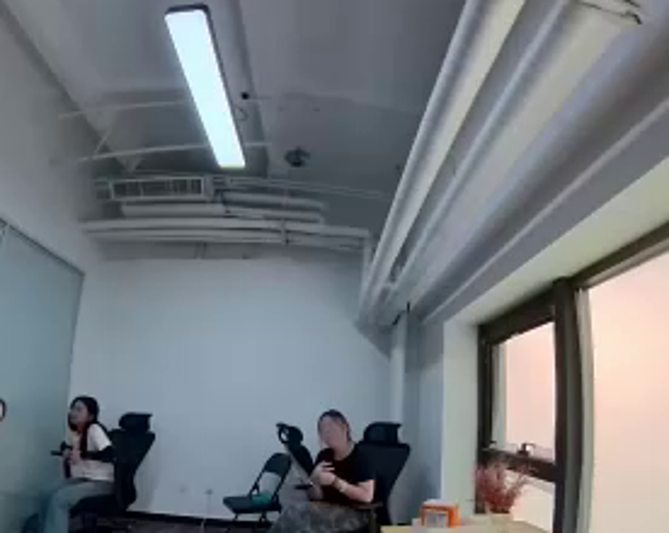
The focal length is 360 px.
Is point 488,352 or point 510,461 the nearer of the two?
point 510,461

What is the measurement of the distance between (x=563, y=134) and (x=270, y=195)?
8.810ft

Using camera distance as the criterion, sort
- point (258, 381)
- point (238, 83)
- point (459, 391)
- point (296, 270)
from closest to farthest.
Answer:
point (459, 391), point (238, 83), point (258, 381), point (296, 270)

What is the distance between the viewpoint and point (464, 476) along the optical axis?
2023 mm

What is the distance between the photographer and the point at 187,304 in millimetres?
3549

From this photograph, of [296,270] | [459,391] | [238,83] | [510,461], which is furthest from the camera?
[296,270]

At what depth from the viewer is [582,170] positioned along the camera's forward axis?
44.27 inches

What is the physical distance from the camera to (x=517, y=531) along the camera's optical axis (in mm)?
959

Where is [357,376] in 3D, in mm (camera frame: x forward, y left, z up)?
(3339, -212, -1030)

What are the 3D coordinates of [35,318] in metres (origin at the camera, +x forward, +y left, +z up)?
(2.682, 2.536, -0.274)

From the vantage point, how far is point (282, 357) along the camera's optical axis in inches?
133.11

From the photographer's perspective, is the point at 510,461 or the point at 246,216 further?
the point at 246,216

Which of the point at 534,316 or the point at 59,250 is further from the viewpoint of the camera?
the point at 59,250

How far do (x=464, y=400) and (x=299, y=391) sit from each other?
1.628 m

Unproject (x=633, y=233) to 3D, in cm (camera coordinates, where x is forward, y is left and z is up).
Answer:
(109.5, -103.9, 18.2)

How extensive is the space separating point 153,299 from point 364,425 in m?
2.434

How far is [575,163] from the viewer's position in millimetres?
1169

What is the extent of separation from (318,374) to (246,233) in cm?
148.8

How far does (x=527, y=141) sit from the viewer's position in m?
1.111

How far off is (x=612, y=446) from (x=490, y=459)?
3.348 ft

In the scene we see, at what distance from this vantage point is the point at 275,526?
162.8 centimetres

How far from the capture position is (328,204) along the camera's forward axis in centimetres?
356.8

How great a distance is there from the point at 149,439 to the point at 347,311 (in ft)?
7.114
